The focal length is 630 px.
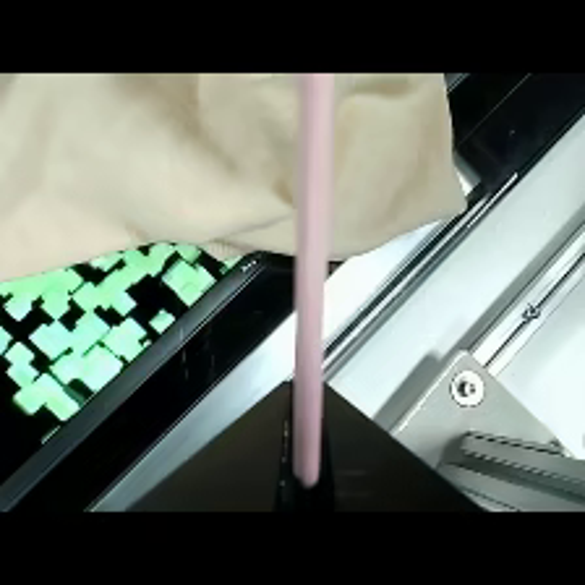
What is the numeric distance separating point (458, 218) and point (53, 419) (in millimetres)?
244

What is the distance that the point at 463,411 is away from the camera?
31.8cm

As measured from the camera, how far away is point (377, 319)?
34.5 cm

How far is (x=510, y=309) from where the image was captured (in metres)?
0.351

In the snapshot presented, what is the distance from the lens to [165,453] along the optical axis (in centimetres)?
32.4

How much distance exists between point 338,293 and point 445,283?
2.42 inches

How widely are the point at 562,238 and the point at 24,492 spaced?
0.324m

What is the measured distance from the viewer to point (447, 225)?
355 millimetres

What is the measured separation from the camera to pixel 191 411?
0.328 meters

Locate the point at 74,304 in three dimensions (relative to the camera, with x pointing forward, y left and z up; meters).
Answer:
(0.315, 0.104, -0.001)

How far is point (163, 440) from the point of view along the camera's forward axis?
32.5 centimetres

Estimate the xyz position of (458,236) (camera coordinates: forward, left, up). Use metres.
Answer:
(0.355, -0.101, 0.037)

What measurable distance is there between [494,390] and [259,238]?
5.62 inches

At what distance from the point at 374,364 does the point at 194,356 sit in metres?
0.097

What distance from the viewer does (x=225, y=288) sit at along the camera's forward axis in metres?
0.334

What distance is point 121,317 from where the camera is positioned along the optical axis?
32.0cm

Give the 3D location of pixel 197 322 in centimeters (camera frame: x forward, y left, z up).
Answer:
(33.1, 4.4, -1.1)

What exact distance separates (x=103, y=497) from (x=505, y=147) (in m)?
0.294
